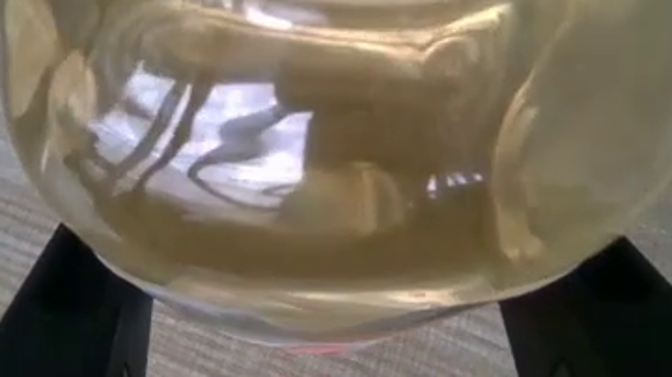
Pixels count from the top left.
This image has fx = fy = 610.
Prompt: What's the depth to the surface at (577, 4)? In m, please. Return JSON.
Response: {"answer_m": 0.213}

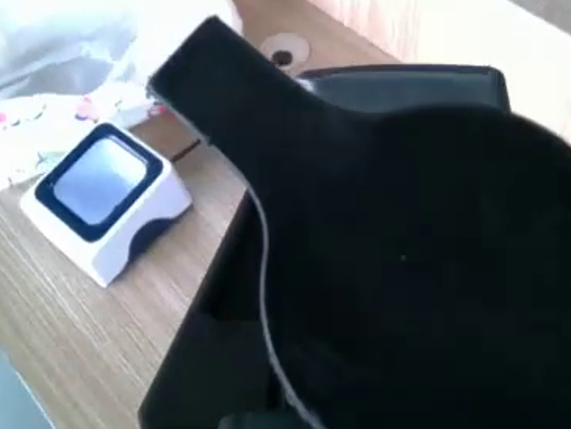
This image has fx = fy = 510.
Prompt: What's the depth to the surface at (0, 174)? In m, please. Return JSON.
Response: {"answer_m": 0.504}

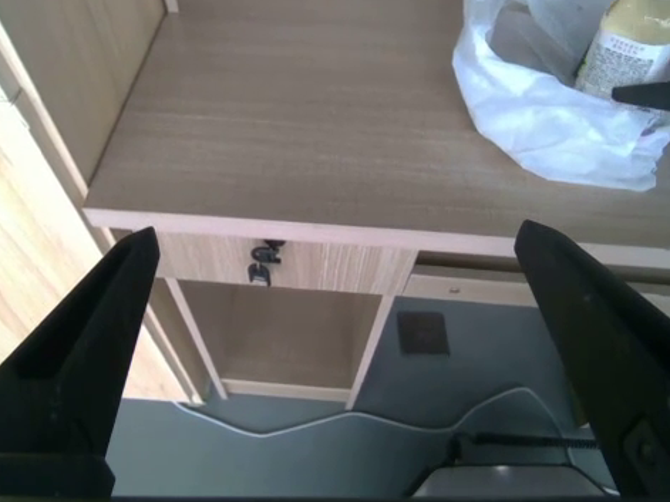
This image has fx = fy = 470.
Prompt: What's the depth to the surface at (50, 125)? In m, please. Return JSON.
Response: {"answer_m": 0.349}

